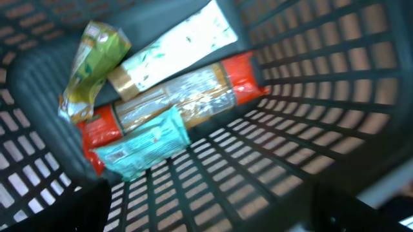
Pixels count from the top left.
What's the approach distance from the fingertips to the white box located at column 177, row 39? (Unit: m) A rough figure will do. ~0.26 m.
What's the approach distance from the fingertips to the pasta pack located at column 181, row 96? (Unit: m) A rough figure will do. ~0.23 m.
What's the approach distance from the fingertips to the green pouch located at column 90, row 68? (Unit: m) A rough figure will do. ~0.20 m.
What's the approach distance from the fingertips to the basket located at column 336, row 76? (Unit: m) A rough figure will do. ~0.17 m.
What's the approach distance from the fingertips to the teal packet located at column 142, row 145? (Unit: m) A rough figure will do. ~0.18 m.
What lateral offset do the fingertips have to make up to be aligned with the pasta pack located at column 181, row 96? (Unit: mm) 40 mm left.
